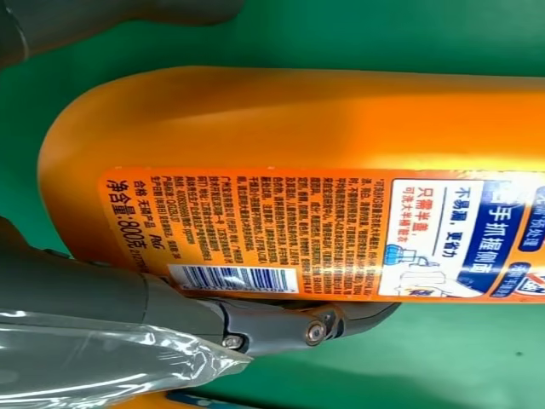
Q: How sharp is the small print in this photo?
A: The small print is soft and hard to read, while the larger characters are clearer.
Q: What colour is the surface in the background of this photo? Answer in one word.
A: Green
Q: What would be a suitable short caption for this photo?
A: A grey robotic gripper reaches around an orange bottle with a printed label, lying on a green surface.
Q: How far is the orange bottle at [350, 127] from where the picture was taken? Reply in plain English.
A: Somewhere near 9.2 cm.
